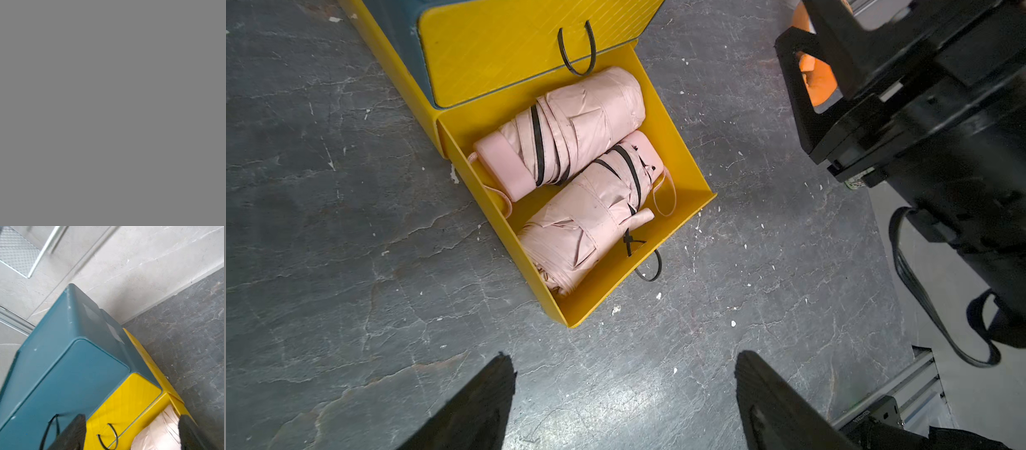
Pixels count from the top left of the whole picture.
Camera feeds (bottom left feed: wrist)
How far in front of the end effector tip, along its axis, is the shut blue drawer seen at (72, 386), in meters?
0.050 m

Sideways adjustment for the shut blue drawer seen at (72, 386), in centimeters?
Left 6.7 cm

